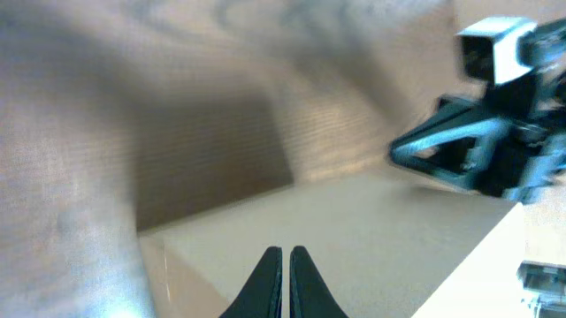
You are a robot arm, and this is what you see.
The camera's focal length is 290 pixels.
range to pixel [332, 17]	458 millimetres
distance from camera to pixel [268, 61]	368 millimetres
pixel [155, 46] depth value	282 millimetres
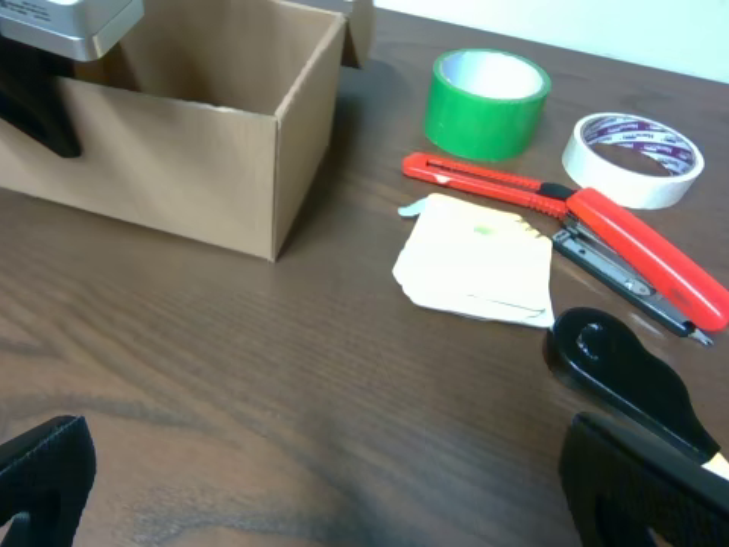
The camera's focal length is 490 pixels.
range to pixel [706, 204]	375 millimetres
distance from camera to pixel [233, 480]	209 millimetres
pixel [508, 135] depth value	373 millimetres
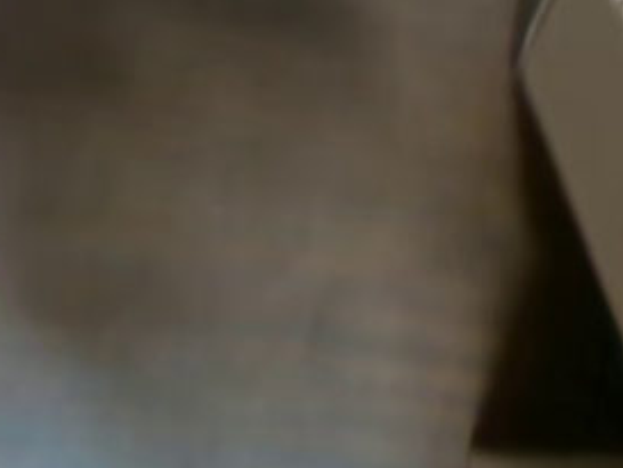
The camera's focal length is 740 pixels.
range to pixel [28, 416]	173 millimetres
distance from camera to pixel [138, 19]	179 millimetres
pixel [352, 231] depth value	190 millimetres
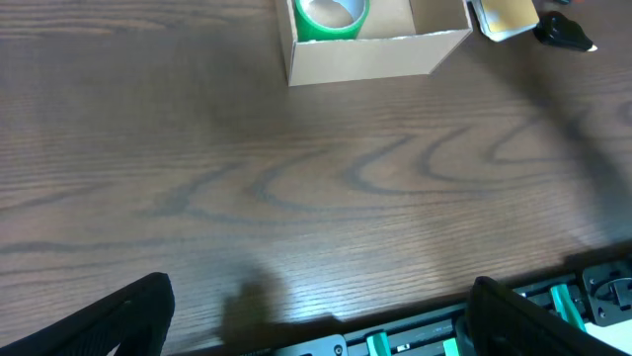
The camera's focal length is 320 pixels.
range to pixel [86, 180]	347 millimetres
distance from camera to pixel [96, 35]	375 millimetres
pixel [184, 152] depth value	367 millimetres
